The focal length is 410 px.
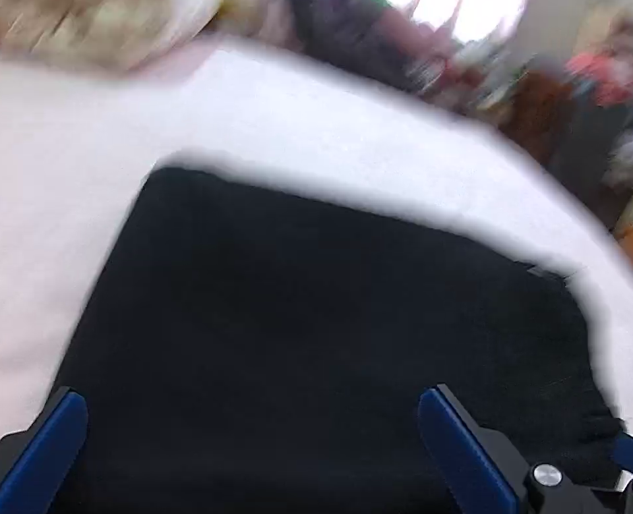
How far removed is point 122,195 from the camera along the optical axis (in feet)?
0.959

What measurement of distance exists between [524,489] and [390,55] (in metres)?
1.897

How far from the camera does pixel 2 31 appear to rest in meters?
0.453

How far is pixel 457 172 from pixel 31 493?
868 millimetres

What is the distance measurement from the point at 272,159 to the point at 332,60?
1.317 metres

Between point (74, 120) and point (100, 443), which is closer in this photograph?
point (100, 443)

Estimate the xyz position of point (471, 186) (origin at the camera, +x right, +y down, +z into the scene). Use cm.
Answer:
(31.5, -14.2, 77.1)

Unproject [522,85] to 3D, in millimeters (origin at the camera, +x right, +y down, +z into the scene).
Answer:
(1183, -953, 1931)

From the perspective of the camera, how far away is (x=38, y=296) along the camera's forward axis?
18.2cm

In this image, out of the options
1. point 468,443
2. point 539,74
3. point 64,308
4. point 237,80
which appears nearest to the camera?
point 468,443

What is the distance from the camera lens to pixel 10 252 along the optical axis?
0.198 m

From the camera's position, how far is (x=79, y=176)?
0.961 ft

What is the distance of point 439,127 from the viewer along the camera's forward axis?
1.219 metres

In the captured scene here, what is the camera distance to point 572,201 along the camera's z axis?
1.914 metres

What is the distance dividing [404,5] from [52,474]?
2046 millimetres

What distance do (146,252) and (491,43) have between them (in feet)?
9.186

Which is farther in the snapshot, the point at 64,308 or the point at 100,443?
the point at 64,308

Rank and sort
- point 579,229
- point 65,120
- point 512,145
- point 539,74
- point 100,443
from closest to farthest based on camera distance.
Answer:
point 100,443 → point 65,120 → point 579,229 → point 539,74 → point 512,145

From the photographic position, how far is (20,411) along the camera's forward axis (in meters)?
0.130

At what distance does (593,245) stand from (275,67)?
3.115ft

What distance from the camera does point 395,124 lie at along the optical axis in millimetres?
958

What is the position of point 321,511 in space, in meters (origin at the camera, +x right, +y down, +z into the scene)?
(0.005, 0.087, 0.122)

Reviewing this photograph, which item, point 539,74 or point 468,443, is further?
point 539,74
